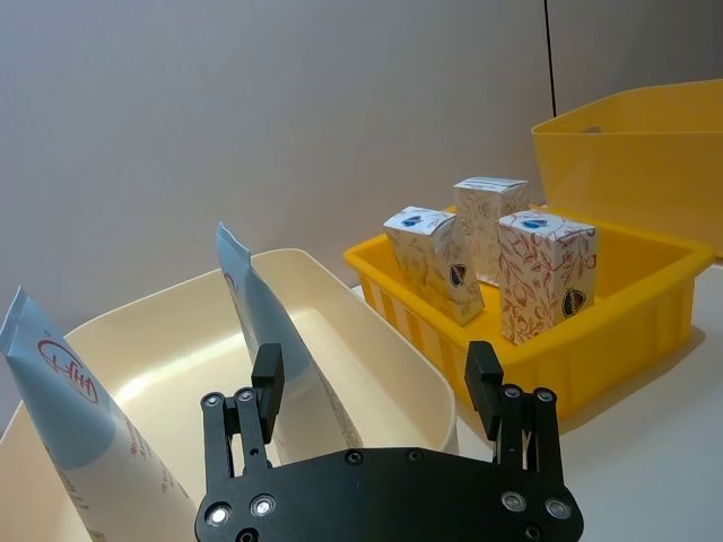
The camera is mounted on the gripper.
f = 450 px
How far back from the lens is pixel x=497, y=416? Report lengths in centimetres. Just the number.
15.6

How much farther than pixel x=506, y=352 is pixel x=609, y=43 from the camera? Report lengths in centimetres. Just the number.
33.5

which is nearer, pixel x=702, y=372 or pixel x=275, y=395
pixel x=275, y=395

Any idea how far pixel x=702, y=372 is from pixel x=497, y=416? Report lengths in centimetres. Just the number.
21.7

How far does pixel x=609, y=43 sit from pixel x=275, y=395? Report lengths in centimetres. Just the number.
64.6

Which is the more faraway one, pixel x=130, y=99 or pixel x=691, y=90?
pixel x=691, y=90

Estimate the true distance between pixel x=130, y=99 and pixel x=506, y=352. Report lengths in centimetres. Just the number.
37.6

